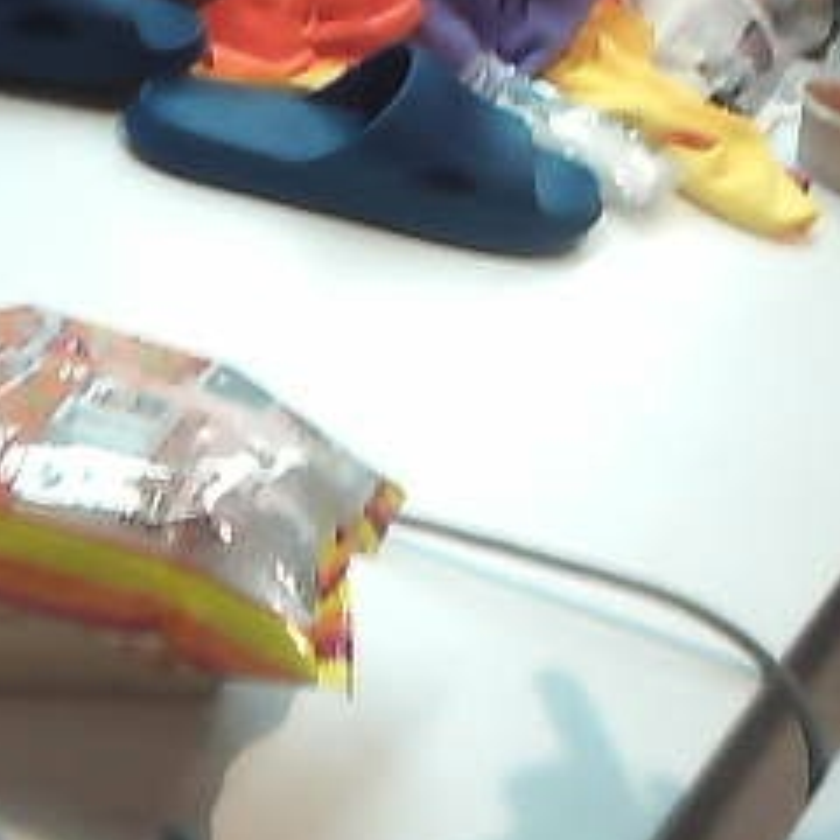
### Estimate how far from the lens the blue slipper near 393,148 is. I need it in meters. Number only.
0.868

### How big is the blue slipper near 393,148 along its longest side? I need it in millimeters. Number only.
254

